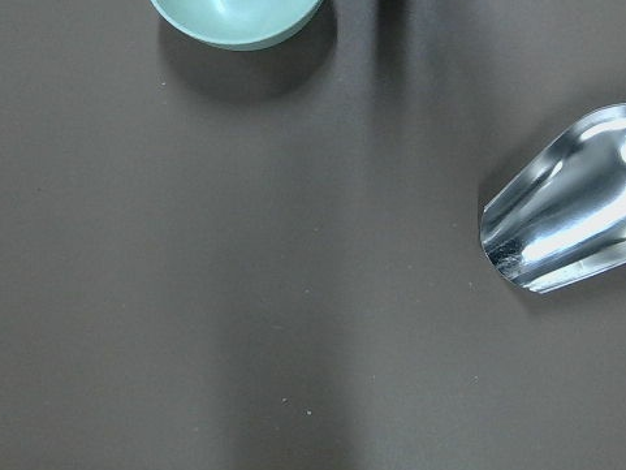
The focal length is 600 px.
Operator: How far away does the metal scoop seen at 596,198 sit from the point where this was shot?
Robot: 38.5 centimeters, roughly.
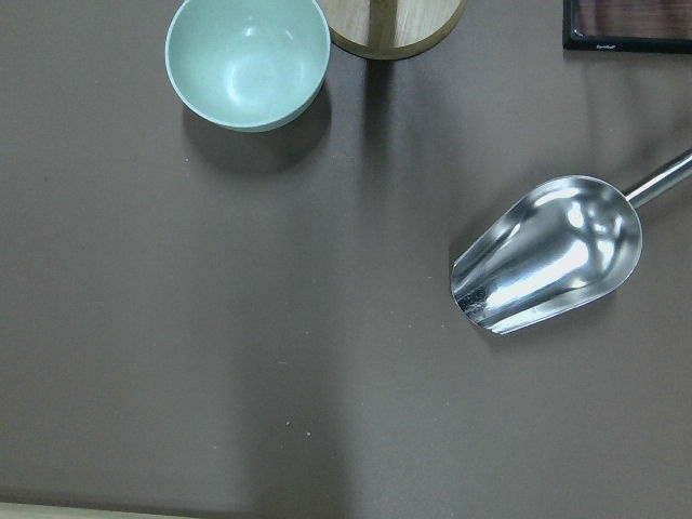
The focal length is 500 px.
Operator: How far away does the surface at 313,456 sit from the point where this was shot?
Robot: 41.1 centimeters, roughly.
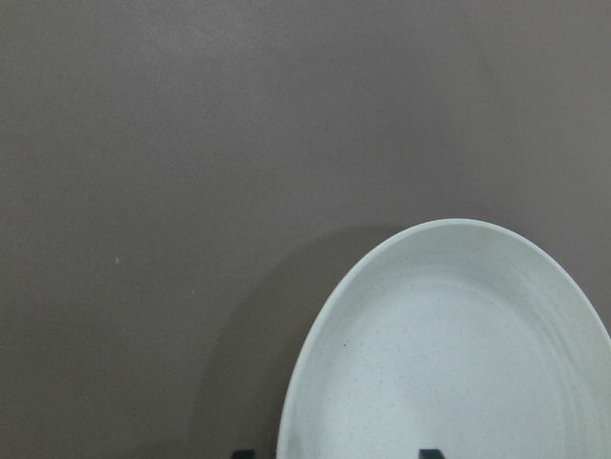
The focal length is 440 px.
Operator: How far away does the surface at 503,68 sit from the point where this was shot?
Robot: 29.2 centimeters, roughly.
